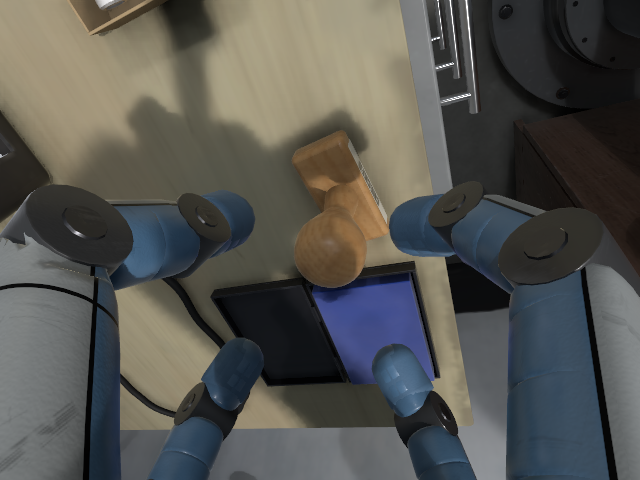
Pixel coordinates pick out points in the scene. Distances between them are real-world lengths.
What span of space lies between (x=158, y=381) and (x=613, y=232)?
1.902ft

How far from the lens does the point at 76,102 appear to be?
0.695 ft

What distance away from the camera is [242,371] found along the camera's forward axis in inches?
5.51

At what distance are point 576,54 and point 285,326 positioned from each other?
792mm

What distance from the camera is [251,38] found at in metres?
0.18

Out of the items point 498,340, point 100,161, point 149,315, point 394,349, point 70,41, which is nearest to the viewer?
point 394,349

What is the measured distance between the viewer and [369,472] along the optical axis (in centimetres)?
77.2

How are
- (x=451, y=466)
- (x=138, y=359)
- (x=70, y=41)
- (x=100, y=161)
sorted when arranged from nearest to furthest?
(x=451, y=466) < (x=70, y=41) < (x=100, y=161) < (x=138, y=359)

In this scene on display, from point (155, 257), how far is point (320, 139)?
133mm

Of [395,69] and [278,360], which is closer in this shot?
[395,69]

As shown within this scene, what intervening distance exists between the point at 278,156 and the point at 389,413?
258 mm

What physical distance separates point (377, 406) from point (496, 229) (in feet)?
1.00

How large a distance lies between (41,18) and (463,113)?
35.27 inches

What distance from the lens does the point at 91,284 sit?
5.8 cm

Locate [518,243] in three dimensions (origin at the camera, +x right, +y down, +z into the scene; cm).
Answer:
(3.7, 0.1, 7.2)

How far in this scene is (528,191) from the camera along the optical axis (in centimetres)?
87.9

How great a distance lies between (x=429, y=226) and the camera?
10.4cm

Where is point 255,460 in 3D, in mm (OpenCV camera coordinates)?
(-146, 500, 868)

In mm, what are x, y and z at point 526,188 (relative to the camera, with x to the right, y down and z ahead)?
(481, -120, 893)

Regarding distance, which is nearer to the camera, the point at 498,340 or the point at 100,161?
the point at 100,161

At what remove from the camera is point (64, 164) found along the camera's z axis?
23.8cm

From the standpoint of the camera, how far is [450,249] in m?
0.10

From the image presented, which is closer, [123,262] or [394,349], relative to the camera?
[123,262]
